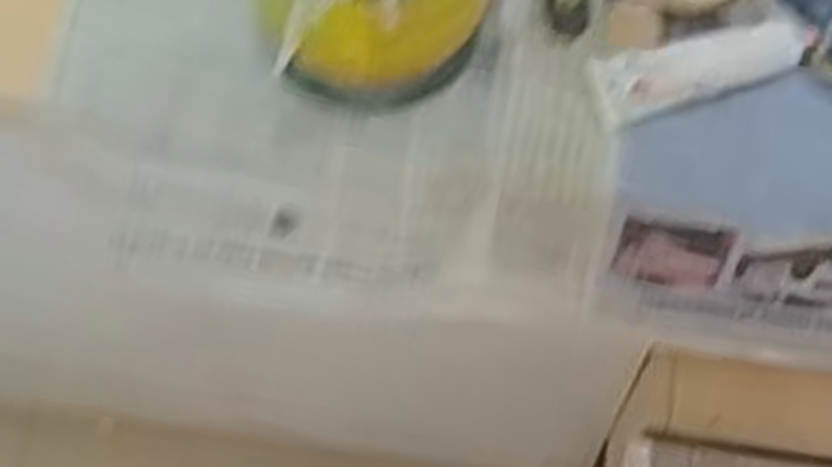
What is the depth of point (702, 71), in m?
0.94
